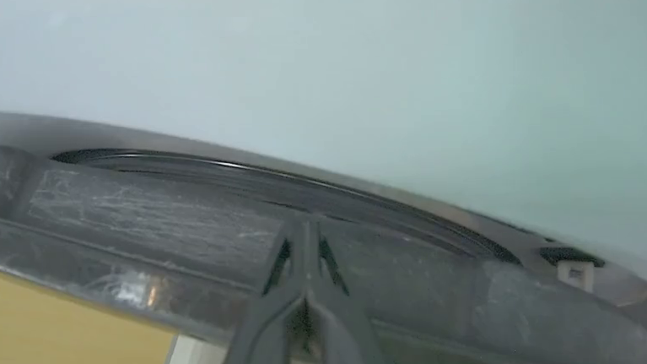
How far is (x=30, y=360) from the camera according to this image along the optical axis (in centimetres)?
92.2

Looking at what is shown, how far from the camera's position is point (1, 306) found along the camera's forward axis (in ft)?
2.891

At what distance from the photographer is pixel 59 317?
957 millimetres

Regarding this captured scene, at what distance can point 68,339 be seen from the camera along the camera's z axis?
971mm
